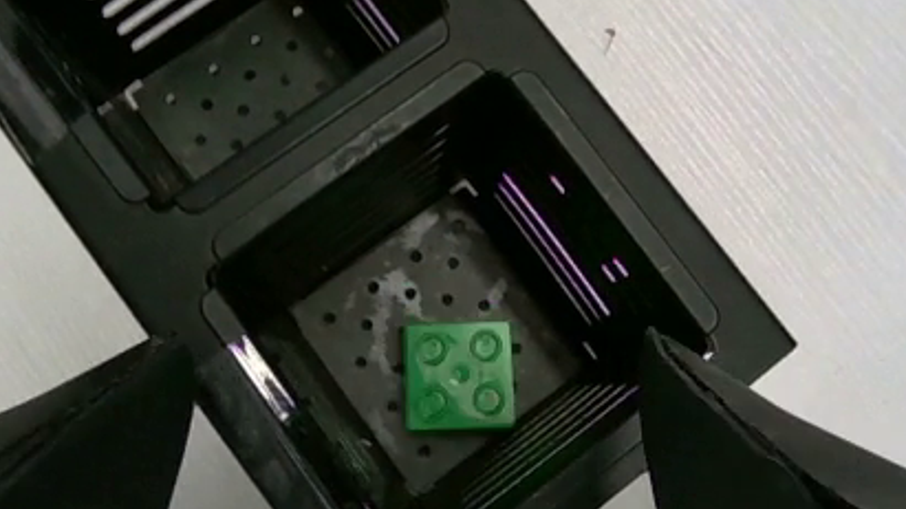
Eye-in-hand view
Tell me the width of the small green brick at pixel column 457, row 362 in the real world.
~3.4cm.
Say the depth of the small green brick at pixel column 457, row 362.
~28.2cm.
